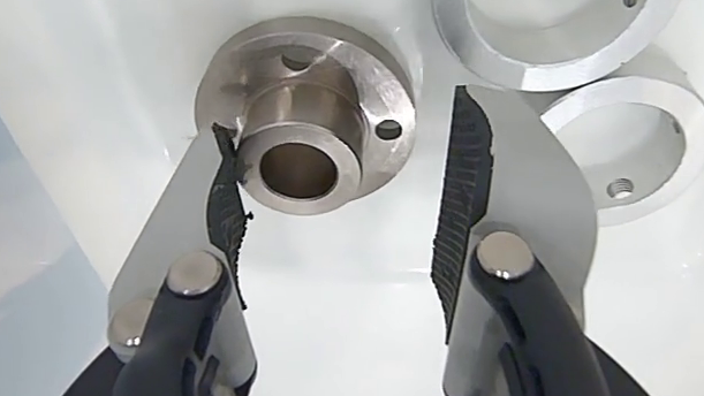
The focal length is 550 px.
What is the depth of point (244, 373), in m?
0.086
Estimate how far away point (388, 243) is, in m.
0.181
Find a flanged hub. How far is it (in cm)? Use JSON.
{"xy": [303, 130], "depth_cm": 11.7}
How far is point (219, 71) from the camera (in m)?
0.127
